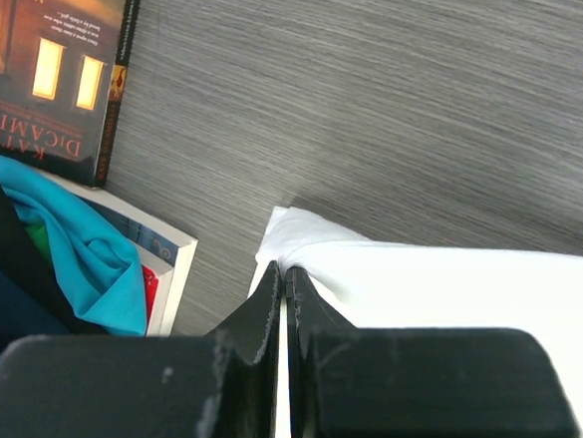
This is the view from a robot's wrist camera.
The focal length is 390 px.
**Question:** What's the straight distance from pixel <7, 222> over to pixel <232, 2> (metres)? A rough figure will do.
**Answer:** 0.20 m or so.

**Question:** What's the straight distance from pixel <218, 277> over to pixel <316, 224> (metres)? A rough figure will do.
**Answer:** 0.09 m or so.

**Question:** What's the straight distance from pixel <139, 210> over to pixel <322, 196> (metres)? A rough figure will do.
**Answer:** 0.15 m or so.

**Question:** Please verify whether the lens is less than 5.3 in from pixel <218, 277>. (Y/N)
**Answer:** N

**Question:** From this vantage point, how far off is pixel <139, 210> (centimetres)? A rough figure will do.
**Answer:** Roughly 30 cm.

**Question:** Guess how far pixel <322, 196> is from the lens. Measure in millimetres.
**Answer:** 254 mm or so.

